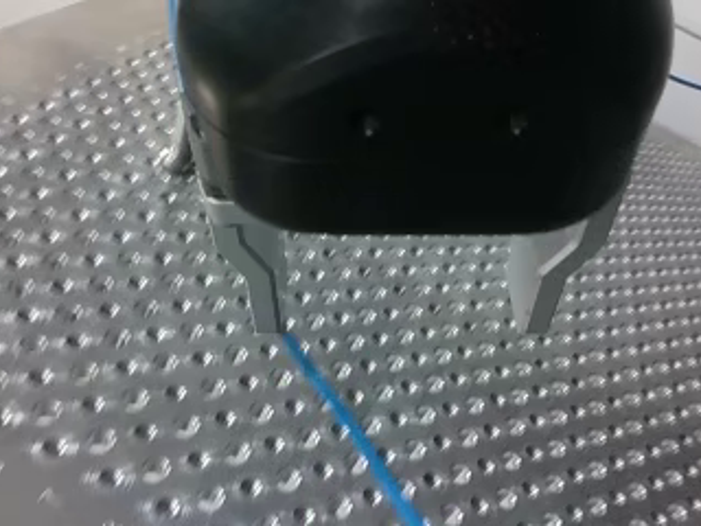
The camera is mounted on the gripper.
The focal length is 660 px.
Q1. Looking at this photo, would you say the spot at pixel <502, 314> is nearer to the camera than the spot at pixel <314, 494>? Answer yes or no.
A1. no

Q2. how much further back is the spot at pixel <47, 23> compared to the spot at pixel <677, 426>
Measure in cm. Roughly is fine.
A2. 6 cm

Q3. Tell me the distance from the viewpoint to the spot at pixel <564, 404>. Measure in cm. Roughly is fine.
A3. 32 cm

Q4. Depth to the spot at pixel <40, 261>, please. Measure in cm. Roughly is fine.
A4. 26 cm

Q5. depth from camera for the spot at pixel <31, 336>
Measure in cm. Roughly is fine.
A5. 23 cm

